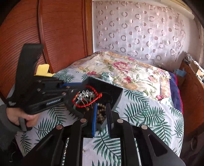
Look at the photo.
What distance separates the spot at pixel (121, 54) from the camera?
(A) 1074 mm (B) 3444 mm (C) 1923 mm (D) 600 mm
C
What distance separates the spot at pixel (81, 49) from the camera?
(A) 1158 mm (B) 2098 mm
A
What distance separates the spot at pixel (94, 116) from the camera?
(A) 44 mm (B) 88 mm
B
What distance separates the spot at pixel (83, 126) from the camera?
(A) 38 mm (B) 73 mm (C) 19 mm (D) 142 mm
B
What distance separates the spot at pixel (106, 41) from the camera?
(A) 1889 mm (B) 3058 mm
A
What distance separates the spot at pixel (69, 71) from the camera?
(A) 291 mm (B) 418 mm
B
